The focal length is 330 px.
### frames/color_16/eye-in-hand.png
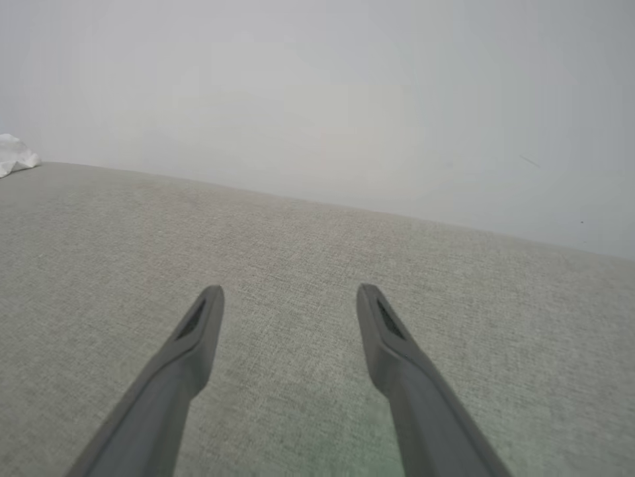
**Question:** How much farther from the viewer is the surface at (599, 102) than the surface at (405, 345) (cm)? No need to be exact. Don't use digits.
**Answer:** twenty-five centimetres

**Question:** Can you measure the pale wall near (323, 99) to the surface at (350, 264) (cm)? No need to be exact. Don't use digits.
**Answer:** twenty-five centimetres

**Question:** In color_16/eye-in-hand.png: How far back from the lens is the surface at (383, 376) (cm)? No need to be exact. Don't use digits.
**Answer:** eight centimetres

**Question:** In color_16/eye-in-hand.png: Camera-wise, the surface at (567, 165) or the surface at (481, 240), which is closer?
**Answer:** the surface at (481, 240)

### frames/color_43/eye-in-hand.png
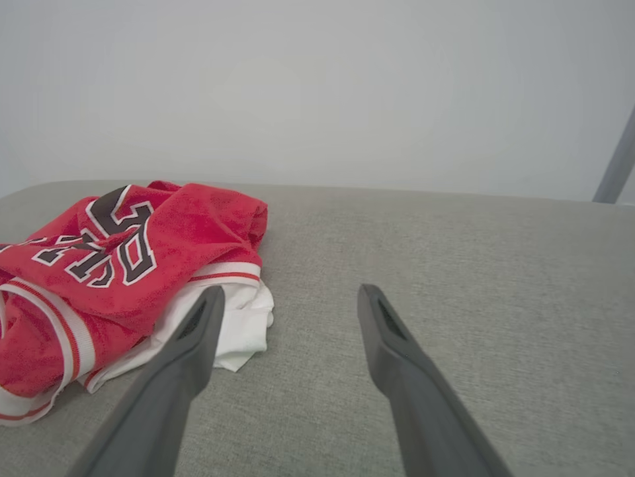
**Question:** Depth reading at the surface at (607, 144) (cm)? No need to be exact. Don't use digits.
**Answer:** forty-nine centimetres

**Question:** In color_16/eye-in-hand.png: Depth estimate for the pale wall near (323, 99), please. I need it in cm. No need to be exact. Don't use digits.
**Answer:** forty centimetres

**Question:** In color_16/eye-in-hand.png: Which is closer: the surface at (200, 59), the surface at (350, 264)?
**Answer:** the surface at (350, 264)

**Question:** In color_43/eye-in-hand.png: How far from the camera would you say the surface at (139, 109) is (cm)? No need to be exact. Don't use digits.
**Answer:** fifty-nine centimetres

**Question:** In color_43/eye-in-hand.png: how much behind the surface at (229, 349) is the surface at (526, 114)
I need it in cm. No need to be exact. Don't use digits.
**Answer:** twenty-nine centimetres

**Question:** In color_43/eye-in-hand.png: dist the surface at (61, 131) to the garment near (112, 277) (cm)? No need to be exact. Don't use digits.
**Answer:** sixty-eight centimetres

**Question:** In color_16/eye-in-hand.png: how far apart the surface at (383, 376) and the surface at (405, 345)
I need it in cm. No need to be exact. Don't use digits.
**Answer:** one centimetre

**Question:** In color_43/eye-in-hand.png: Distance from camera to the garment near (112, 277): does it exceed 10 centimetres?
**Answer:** yes

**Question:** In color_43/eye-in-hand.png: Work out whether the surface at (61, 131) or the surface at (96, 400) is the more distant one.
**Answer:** the surface at (61, 131)

